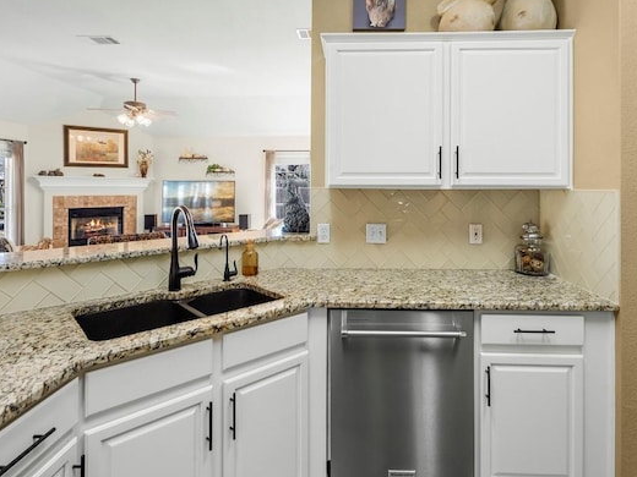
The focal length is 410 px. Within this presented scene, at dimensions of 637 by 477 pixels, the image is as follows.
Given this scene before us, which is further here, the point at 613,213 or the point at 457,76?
the point at 457,76

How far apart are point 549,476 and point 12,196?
307 inches

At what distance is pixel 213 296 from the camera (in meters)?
1.91

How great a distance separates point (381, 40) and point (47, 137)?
7.09 metres

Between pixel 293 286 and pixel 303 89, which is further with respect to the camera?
pixel 303 89

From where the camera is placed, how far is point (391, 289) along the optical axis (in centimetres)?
188

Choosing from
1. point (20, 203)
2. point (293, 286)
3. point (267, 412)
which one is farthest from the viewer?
point (20, 203)

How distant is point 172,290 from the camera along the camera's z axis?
182 centimetres

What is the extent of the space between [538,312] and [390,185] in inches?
33.5

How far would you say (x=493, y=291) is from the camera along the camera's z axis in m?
1.82

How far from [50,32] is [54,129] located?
3.31 metres

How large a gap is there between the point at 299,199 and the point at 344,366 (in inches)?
43.0

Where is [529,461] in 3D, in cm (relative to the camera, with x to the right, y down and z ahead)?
(86, 91, 169)

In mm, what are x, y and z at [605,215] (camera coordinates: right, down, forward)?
(1180, -93, 1678)

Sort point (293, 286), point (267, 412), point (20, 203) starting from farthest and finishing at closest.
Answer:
point (20, 203) → point (293, 286) → point (267, 412)

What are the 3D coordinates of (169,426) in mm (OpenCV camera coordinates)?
(-461, 582, 1306)

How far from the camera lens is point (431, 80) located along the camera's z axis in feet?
6.39

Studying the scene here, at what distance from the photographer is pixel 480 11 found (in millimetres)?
1985

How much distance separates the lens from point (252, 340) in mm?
1515

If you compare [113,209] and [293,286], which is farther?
[113,209]

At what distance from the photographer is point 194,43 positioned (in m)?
4.63

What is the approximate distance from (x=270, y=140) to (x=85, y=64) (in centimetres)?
375

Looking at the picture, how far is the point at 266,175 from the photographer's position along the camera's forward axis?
8.60 metres
